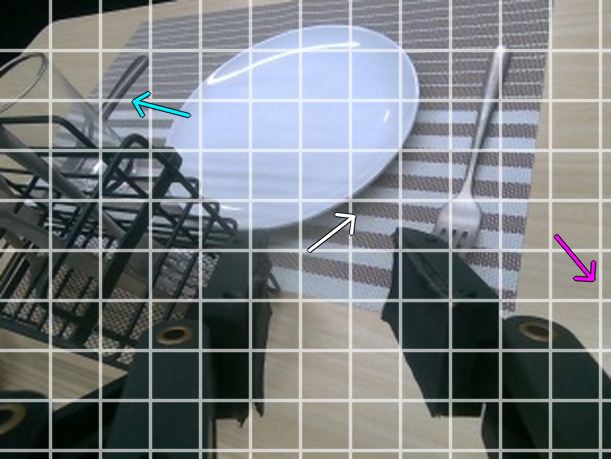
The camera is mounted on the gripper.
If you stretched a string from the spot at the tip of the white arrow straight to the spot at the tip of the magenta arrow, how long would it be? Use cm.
approx 13.1 cm

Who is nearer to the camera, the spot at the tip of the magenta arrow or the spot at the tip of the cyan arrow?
The spot at the tip of the magenta arrow is the nearer one.

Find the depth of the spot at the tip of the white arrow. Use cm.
About 27.5 cm from the camera.

